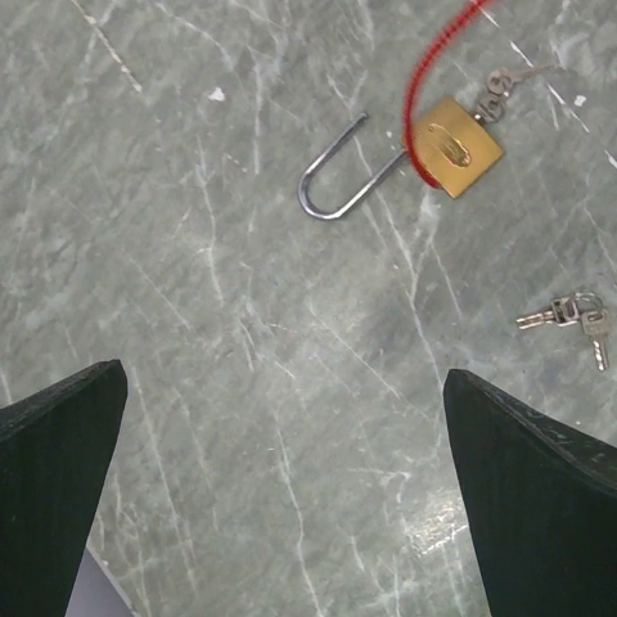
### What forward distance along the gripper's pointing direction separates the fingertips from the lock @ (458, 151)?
24 centimetres

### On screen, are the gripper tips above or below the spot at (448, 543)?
Above

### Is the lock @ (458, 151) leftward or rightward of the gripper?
Right

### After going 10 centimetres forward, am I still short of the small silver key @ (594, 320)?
Yes

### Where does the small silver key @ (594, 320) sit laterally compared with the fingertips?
Right 20 centimetres

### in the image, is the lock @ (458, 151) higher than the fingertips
Yes

